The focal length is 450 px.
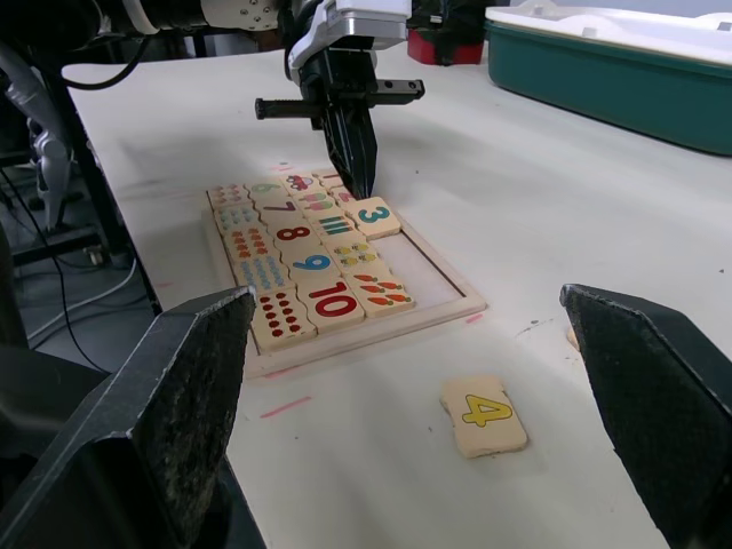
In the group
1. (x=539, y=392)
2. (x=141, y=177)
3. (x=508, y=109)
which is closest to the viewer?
(x=539, y=392)

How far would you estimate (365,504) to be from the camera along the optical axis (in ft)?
0.51

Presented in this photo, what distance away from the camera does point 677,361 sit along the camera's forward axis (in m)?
0.07

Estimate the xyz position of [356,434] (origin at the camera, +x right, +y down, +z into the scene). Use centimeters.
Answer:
(-0.4, 6.4, 17.7)

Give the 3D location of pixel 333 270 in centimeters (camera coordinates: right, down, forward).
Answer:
(-1.9, -0.1, 25.6)

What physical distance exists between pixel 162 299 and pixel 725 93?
473mm

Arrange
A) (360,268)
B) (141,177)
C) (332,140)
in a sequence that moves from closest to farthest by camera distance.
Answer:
(360,268)
(332,140)
(141,177)

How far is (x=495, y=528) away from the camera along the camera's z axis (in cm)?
14.8

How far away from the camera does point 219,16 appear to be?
1.084ft

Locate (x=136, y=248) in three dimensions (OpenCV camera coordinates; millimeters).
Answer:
(-147, -15, 283)

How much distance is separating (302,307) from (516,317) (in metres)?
0.11

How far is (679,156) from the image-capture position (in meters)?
0.42

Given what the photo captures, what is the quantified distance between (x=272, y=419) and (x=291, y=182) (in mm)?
213

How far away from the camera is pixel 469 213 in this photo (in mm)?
325

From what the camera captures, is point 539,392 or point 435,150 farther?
point 435,150

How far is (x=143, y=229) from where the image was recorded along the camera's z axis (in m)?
0.30

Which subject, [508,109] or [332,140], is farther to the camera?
[508,109]

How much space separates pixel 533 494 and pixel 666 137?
0.43 meters

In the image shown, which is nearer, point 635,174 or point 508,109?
point 635,174

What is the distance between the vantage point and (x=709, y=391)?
0.198ft

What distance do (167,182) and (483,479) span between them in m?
0.32

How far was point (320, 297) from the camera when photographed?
0.24 meters

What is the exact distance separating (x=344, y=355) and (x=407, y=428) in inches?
1.88
